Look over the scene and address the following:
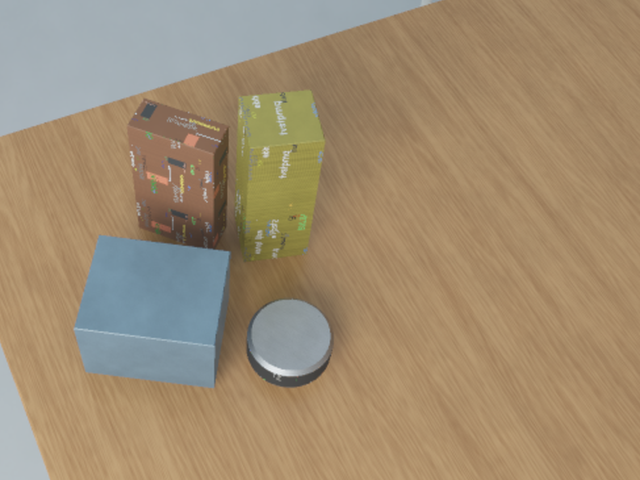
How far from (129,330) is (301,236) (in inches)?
8.67

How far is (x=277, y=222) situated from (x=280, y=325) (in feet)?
0.340

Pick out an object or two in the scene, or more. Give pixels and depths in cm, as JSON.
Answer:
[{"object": "box", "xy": [276, 172], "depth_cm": 82.8}, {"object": "can", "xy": [289, 342], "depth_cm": 86.5}]

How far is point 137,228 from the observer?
0.960m

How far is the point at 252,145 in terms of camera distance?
0.791 metres

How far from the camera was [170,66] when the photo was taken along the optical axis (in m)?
2.324

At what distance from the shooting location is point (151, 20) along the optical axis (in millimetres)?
2408

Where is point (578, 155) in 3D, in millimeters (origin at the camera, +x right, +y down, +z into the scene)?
(309, -100, 1078)

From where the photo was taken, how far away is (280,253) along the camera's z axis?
3.114 ft

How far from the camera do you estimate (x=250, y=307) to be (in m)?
0.921

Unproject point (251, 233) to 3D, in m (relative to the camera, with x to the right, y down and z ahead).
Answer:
(-0.069, -0.007, 0.905)

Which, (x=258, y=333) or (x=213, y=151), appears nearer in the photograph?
(x=213, y=151)

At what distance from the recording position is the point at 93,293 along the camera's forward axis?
0.808 m

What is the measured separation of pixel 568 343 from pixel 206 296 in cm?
38.3

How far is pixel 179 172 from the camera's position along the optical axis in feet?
2.793

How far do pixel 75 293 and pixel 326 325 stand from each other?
0.259m
